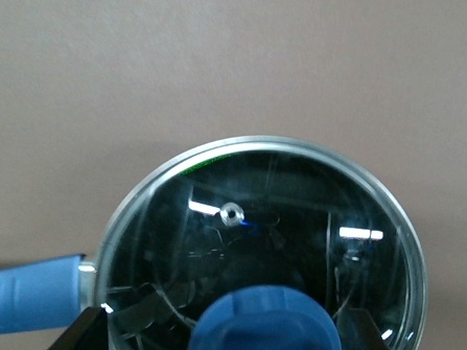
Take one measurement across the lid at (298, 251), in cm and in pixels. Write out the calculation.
True span ≈ 16.8 cm
Edges: (99, 303), (410, 223)
Span in the image = sqrt((410 - 99)^2 + (303 - 223)^2) = 321 px
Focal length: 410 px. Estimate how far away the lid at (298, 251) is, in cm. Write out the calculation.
Distance = focal length * true span / span in the image = 410 * 16.8 / 321 = 21.5 cm
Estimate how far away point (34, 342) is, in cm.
29.4
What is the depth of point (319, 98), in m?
0.286
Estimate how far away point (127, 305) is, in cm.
20.5
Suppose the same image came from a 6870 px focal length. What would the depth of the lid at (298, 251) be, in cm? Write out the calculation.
Distance = focal length * true span / span in the image = 6870 * 16.8 / 321 = 359.6 cm
